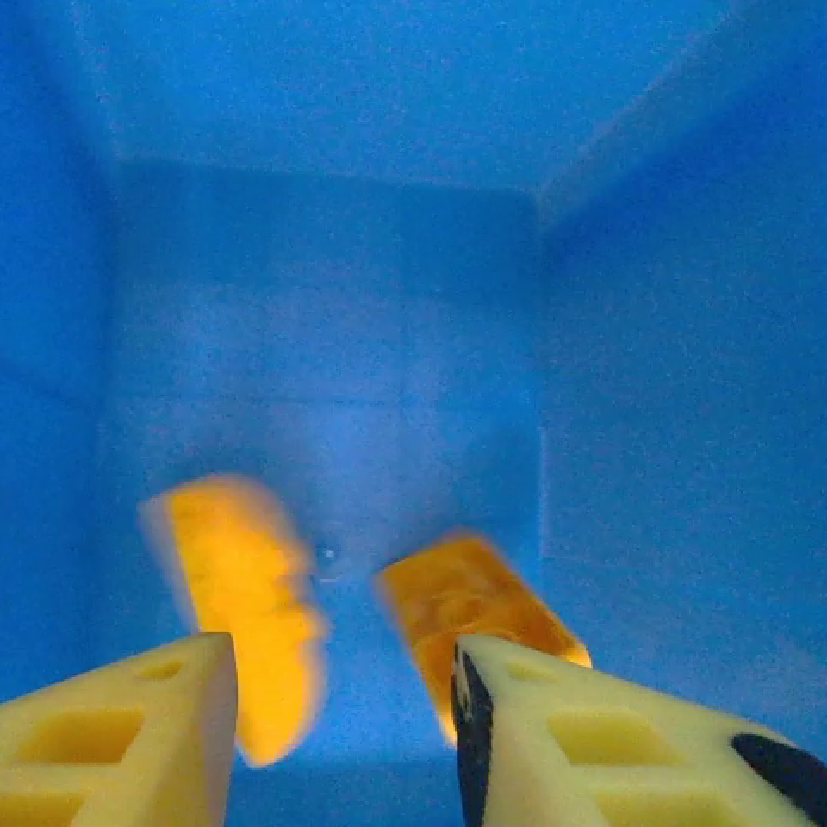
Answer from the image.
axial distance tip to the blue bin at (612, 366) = 89 mm.
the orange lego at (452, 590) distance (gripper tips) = 86 mm.
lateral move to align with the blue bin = Right 67 mm.
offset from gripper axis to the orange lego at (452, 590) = Right 28 mm, then down 44 mm.
